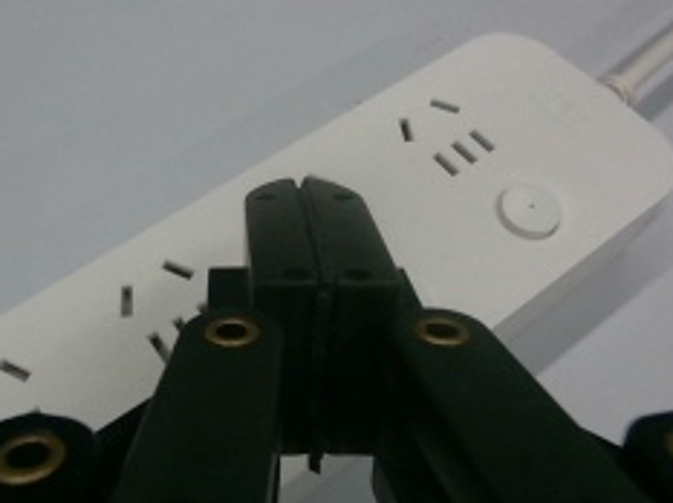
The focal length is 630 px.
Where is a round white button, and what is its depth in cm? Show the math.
Pixel: (527, 206)
Edges: (501, 212), (561, 212)
Apparent size = 561 − 501 = 60 px
True size ≈ 1.5 cm
Distance from the camera = focal length × true size ÷ apparent size = 630 × 1.5 ÷ 60 = 15.8 cm
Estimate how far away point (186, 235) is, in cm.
15.0
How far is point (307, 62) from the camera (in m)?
0.223
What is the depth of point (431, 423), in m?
0.066
